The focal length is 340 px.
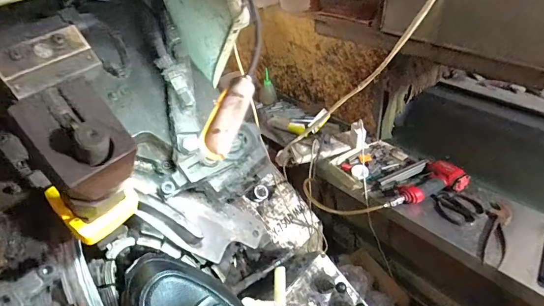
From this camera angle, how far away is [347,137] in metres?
1.054

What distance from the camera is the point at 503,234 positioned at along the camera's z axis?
0.773m

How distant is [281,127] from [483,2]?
668mm

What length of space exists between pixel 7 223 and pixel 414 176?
0.874 m

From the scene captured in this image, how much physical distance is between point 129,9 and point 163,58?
0.104 m

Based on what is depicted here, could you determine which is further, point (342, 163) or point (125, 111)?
point (342, 163)

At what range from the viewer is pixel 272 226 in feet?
3.352

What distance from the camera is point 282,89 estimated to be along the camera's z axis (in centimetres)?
128.5

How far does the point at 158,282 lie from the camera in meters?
0.371

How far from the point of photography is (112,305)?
0.426m

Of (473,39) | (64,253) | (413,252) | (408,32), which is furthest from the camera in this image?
(413,252)

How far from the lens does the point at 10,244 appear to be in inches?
15.10

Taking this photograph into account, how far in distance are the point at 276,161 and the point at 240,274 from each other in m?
0.382

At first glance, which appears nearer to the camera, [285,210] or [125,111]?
[125,111]

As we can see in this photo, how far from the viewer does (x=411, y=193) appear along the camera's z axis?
2.806 feet

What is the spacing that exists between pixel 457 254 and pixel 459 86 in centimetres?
65.8

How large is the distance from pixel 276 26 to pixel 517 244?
90.3 cm

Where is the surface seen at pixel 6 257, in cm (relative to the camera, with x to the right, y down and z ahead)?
(-29.2, 11.4, 37.5)

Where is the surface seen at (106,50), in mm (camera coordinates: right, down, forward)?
(-219, -135, 451)

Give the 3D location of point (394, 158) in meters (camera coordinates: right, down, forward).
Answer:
(0.361, 0.015, 1.010)

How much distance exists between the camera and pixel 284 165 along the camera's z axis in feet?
3.532

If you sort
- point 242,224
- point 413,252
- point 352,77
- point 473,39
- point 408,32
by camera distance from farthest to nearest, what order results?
point 413,252, point 352,77, point 408,32, point 473,39, point 242,224

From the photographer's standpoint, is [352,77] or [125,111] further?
[352,77]
